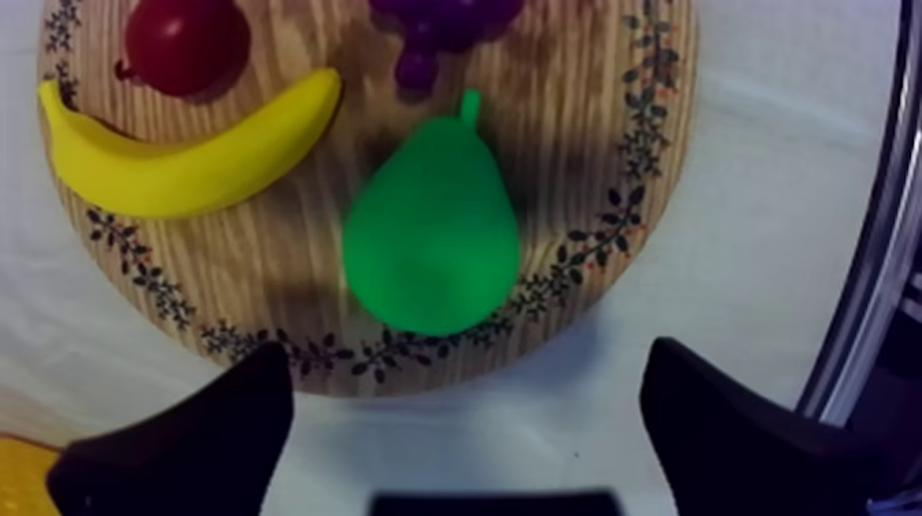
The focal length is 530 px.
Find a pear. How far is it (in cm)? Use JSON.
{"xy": [430, 239], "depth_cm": 19.6}
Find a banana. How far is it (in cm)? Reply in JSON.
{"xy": [192, 159], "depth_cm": 20.3}
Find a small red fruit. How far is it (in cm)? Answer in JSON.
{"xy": [185, 41], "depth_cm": 18.0}
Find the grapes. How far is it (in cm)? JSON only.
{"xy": [439, 28], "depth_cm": 18.2}
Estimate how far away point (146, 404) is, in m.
0.287
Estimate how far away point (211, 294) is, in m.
0.255
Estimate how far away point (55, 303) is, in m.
0.264
